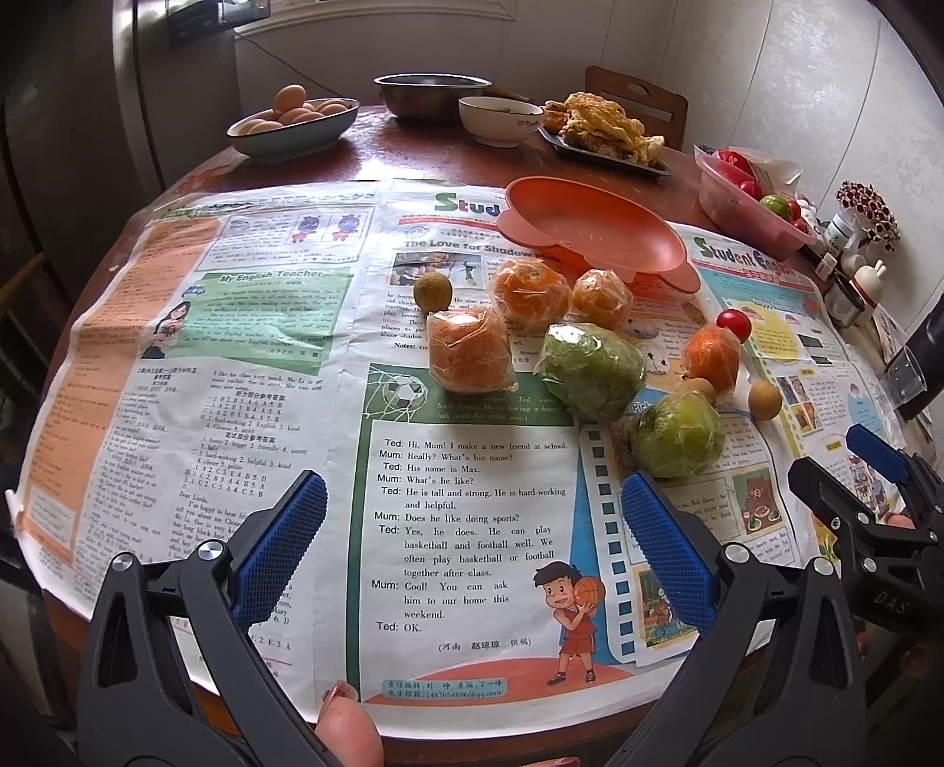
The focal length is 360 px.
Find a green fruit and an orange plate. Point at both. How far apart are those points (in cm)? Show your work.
Green fruit: at (591, 369), depth ≈ 15.3 cm
Orange plate: at (578, 225), depth ≈ 28.7 cm
Difference across the image ≈ 13.5 cm
Depth difference = 28.7 - 15.3 = 13.4 cm
Distance = √(difference across the image² + depth difference²) = √(13.5² + 13.4²) = 19.0 cm
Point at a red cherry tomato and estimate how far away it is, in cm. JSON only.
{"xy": [736, 320], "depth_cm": 21.4}
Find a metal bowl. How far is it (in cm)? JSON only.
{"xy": [414, 97], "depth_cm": 40.3}
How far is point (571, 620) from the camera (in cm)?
11.8
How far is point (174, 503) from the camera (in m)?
0.122
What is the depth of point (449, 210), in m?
0.273
